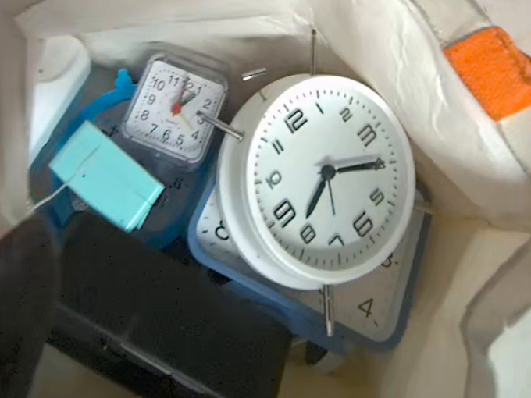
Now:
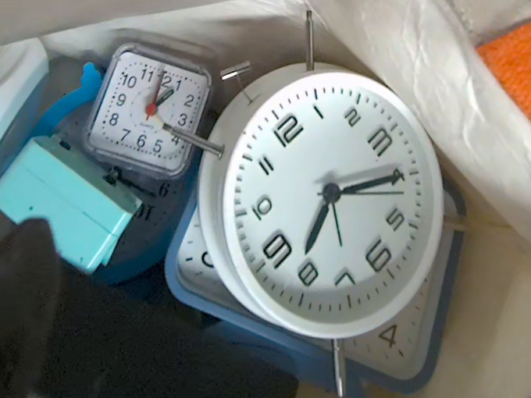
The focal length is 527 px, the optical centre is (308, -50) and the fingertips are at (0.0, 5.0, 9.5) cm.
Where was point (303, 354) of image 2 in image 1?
[295, 312]
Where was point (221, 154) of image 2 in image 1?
[242, 137]
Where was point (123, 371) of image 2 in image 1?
[154, 311]
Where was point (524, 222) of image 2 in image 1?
[473, 187]
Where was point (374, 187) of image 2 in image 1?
[361, 169]
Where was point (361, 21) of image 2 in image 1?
[358, 34]
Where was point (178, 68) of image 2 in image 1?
[199, 76]
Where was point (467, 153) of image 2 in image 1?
[434, 135]
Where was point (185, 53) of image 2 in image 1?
[204, 65]
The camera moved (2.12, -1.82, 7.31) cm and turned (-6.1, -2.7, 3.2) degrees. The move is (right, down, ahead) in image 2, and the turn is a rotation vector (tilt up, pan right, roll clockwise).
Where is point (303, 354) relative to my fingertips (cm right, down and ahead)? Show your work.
Match in image 1: (295, 312)
Lens distortion: small
Without the rotation = (295, 312) rotated by (6.1, 2.7, -3.2) degrees = (337, 235)
Shift in y = 235 - 354 = -119 px
Pixels from centre = 235 - (-50) = 285 px
Depth = (focal length * move down - pixels from centre * move ahead) / shift = (527 * (-1.82) - 285 * 7.31) / (-119) = (-959.14 - 2083.35) / (-119) = -3042.49 / (-119) = 25.6 cm
Right of the camera ≈ -0.3 cm
Down from the camera ≈ 18.5 cm
From the fingertips = (right, down, depth) - fingertips = (-0.3, 18.5, 25.6) - (0.0, 5.0, 9.5) = (-0.3, 13.5, 16.1) cm
Between the fingers? no
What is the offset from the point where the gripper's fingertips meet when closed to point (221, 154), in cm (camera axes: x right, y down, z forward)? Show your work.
Match in image 1: (242, 137)
Lens distortion: small
Without the rotation = (242, 137) rotated by (6.1, 2.7, -3.2) degrees = (277, 78)
Shift in y = 78 - 154 = -76 px
Pixels from centre = 78 - (-50) = 128 px
Depth = (focal length * move down - pixels from centre * move ahead) / shift = (527 * (-1.82) - 128 * 7.31) / (-76) = (-959.14 - 935.68) / (-76) = -1894.82 / (-76) = 24.9 cm
Right of the camera ≈ -4.1 cm
Down from the camera ≈ 9.1 cm
From the fingertips = (right, down, depth) - fingertips = (-4.1, 9.1, 24.9) - (0.0, 5.0, 9.5) = (-4.1, 4.1, 15.4) cm
Between the fingers? no
